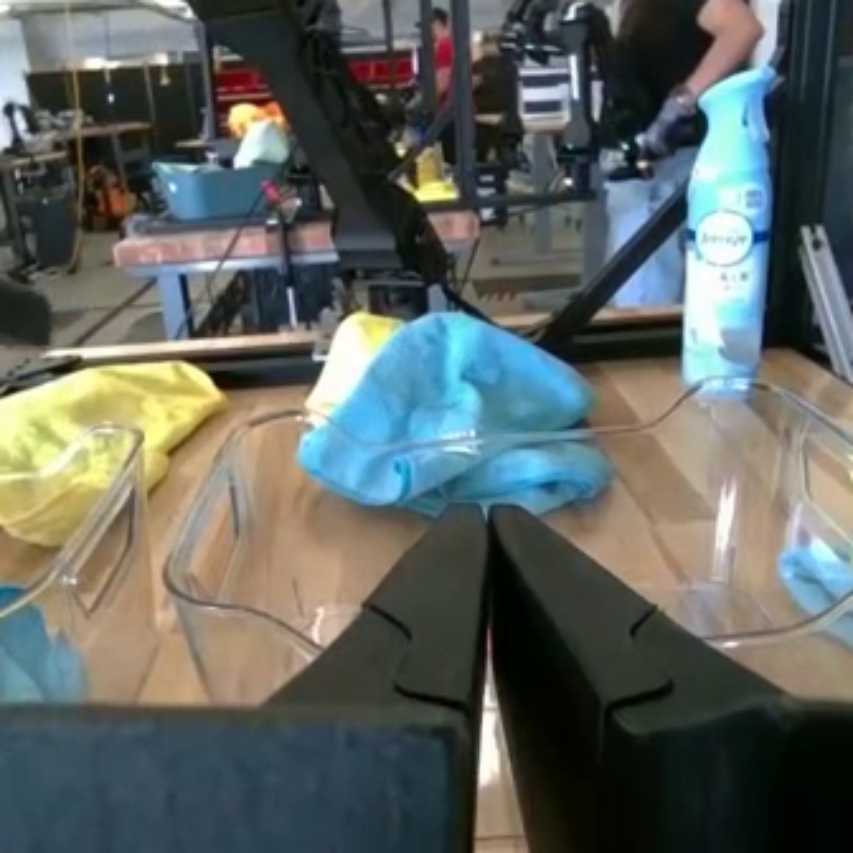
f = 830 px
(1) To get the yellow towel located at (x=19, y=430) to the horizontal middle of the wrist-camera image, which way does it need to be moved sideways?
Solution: right
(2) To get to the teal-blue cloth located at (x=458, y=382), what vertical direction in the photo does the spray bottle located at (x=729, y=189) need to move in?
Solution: down
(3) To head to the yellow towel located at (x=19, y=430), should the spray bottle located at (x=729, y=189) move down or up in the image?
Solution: down
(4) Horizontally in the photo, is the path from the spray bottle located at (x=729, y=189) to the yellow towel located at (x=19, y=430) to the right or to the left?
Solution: left
